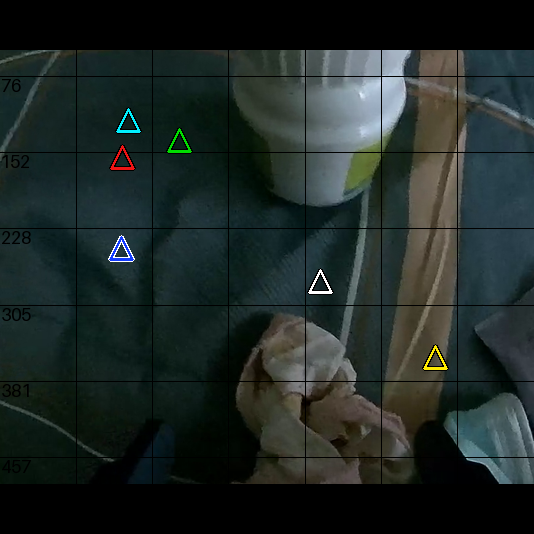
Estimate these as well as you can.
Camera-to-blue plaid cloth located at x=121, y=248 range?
Estimated at 0.163m.

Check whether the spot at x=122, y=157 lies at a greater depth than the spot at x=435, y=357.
Yes.

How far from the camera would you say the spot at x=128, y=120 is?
That's 0.178m.

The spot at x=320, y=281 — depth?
Estimated at 0.157m.

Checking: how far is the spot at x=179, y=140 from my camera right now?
Estimated at 0.174m.

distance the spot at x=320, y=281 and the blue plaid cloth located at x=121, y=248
Just about 0.089m.

